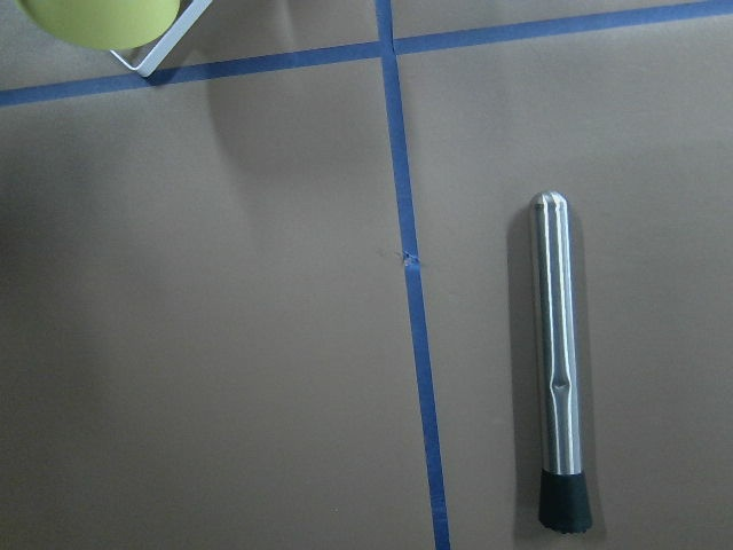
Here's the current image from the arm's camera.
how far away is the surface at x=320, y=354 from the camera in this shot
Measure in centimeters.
About 34.5 centimeters from the camera.
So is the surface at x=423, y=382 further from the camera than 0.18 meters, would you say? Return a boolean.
true
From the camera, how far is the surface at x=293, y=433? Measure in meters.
Roughly 0.349 meters from the viewpoint.
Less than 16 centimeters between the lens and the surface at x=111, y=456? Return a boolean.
false
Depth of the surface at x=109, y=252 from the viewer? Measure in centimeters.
Around 34.3 centimeters.
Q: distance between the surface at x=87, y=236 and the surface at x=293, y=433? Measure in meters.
Roughly 0.184 meters.
